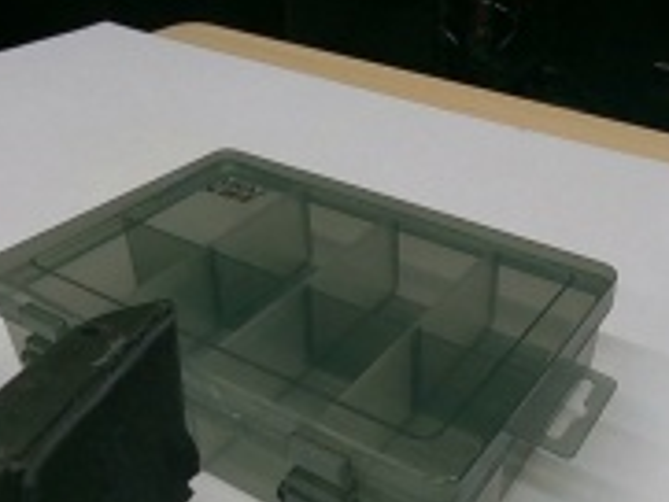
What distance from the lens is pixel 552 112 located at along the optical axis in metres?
0.592

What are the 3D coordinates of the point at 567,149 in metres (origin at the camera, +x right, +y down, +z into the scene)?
(0.145, -0.063, 0.489)

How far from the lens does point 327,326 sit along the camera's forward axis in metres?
0.303

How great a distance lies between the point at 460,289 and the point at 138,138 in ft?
0.943

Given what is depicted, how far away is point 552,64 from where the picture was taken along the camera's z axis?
6.762 ft

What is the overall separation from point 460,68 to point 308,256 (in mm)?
1807

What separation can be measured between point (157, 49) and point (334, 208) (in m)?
0.358

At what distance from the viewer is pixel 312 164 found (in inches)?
19.03

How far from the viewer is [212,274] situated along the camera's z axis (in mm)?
329

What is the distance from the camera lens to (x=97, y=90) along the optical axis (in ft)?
1.933

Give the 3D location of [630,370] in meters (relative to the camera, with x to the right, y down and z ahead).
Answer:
(0.120, 0.048, 0.312)

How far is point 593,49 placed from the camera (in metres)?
1.999

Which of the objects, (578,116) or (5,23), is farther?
(5,23)

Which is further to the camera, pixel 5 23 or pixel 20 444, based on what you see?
pixel 5 23

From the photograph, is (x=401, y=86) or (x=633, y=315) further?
(x=401, y=86)

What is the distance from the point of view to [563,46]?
2.027m

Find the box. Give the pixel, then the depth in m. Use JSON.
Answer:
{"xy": [312, 334], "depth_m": 0.311}

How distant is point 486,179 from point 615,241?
91 mm
